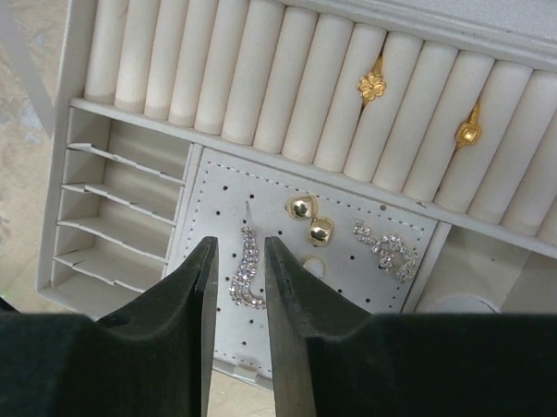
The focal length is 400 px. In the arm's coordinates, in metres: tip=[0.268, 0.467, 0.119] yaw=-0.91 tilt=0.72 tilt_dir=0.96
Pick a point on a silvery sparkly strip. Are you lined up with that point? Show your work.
Silvery sparkly strip: at (388, 246)
Going straight down, the gripper lands at: (256, 224)
Error right in the picture ≈ 0.055 m
Error up in the picture ≈ -0.007 m
Picture right, in the arm's axes = (cos(yaw), sin(yaw)) = (cos(-0.91), sin(-0.91)) = (0.614, -0.790)
Picture up, in the arm's axes = (-sin(yaw), cos(yaw)) = (0.790, 0.614)
Move = error right × picture right + error up × picture up = 0.055 × (0.614, -0.790) + (-0.007) × (0.790, 0.614) = (0.028, -0.048) m
Target = tip + move = (0.268, 0.467) + (0.028, -0.048) = (0.296, 0.419) m
Length of the move = √(0.028² + (-0.048)²) = 0.056 m
Lined up (within 0.02 m)? 0.056 ≥ 0.02, so no
